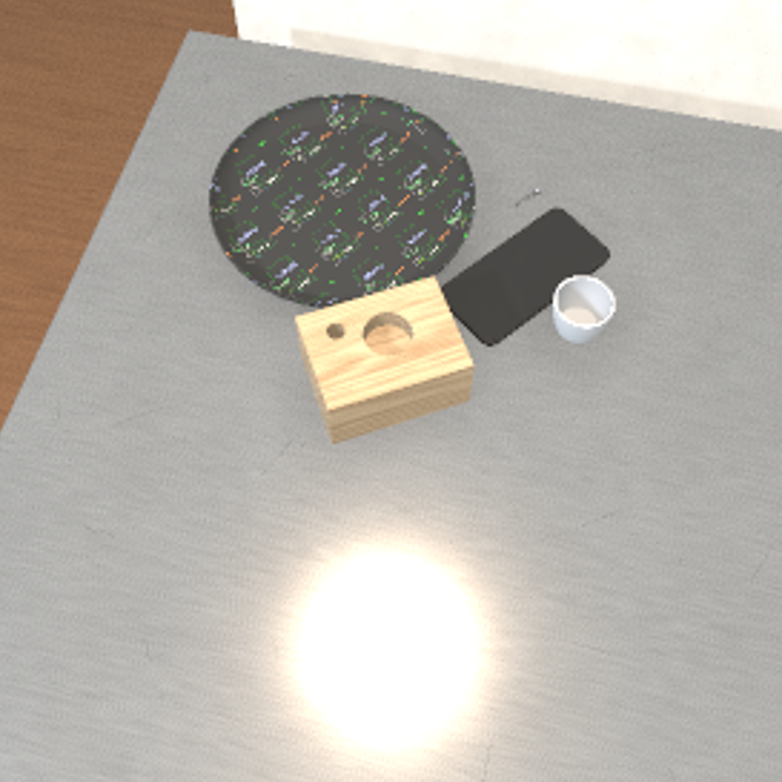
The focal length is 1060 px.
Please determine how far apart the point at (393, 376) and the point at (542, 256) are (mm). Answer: 212 millimeters.
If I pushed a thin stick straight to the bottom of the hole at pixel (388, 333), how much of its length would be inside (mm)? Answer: 21 millimeters.
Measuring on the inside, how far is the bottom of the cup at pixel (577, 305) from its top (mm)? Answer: 37 millimeters.
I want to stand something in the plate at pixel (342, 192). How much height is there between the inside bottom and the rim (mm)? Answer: 18 millimeters.
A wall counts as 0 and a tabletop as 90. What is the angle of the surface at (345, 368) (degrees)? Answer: 90°.
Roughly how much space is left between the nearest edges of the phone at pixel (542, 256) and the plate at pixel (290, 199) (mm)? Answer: 12 millimeters.
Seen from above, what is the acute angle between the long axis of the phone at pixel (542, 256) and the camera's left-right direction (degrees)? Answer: 39°.
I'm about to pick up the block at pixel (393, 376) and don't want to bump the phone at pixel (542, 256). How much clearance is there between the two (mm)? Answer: 14 millimeters.
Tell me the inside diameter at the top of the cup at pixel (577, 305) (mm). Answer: 48 millimeters.
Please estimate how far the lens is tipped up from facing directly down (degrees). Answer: 27°.
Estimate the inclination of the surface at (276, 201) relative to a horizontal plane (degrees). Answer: 0°.
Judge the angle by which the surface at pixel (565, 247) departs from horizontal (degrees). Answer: 0°.
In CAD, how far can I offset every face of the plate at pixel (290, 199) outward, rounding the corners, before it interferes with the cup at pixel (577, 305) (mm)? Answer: 97 millimeters.
